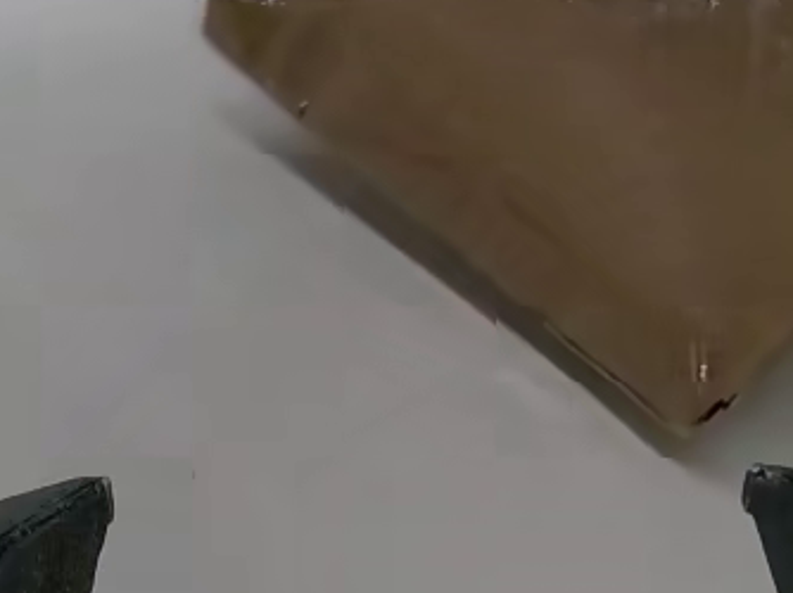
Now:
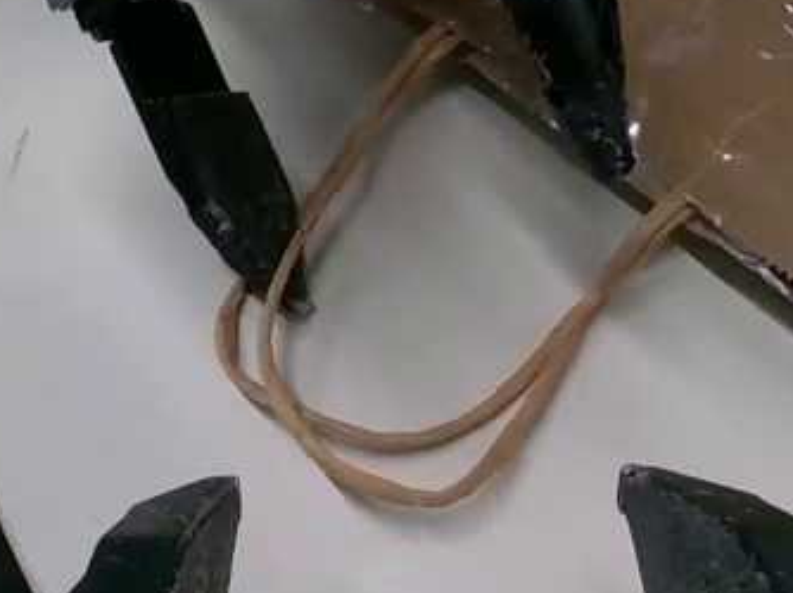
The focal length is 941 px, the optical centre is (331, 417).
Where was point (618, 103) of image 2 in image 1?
moved
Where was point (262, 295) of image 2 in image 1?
moved
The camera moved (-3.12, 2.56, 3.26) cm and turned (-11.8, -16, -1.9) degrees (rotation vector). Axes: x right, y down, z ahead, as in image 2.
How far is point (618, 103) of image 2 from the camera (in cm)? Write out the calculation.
Match in image 1: it moved, so can't triangulate
Depth ≈ 15.7 cm
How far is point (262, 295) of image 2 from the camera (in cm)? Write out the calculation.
Match in image 1: it moved, so can't triangulate
Depth ≈ 19.7 cm
